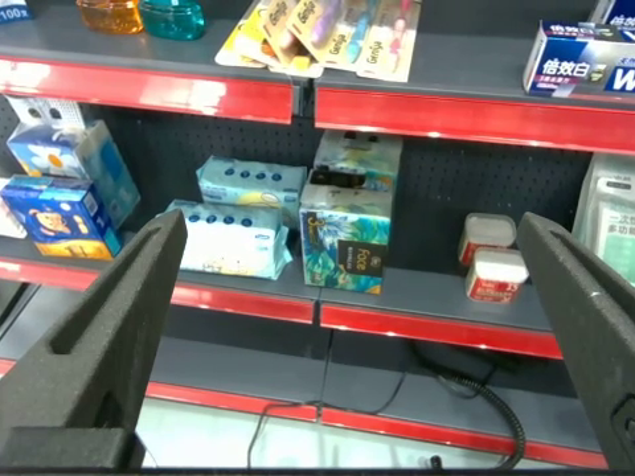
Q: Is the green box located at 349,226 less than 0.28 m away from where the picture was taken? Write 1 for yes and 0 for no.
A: 0
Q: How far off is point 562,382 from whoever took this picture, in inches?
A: 39.4 in from the camera.
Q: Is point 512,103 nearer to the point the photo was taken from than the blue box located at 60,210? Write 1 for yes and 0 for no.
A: 1
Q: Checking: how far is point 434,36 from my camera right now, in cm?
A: Approximately 51.1 cm.
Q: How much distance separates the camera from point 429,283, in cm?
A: Maybe 75.5 cm.
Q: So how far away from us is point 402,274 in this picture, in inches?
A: The depth is 30.3 in.
